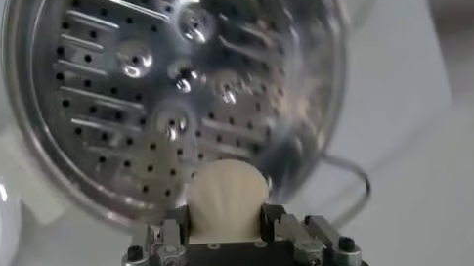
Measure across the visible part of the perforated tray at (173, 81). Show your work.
Real size ~ 28.6 cm
Edges: (8, 89), (343, 89)
Size in pixels = 343 - 8 = 335 px
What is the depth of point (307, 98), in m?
0.343
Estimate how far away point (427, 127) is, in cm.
65.6
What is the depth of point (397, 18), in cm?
60.2
